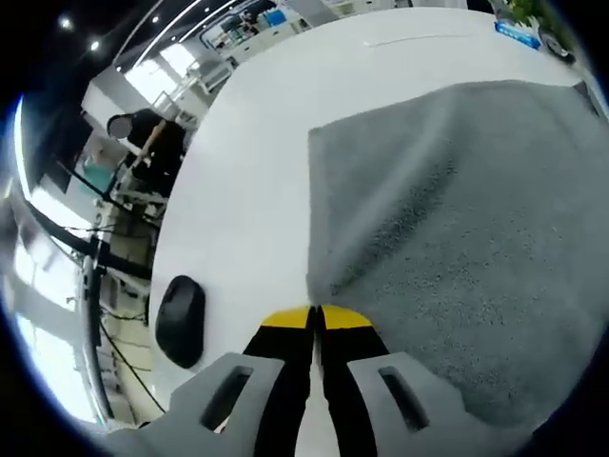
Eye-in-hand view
Let me check the distance from the surface at <298, 87> to the surface at <304, 160>. Answer in cm. Round it.
~21 centimeters
What's the camera depth reading for the surface at <304, 160> (cm)? Round it.
~21 centimeters
From the camera, how far is the surface at <250, 305> (cm)? Round it.
~16 centimeters
What's the difference between how far the surface at <165, 131> is and how far the surface at <414, 311> is from the camera (cm)? Round it.
~111 centimeters
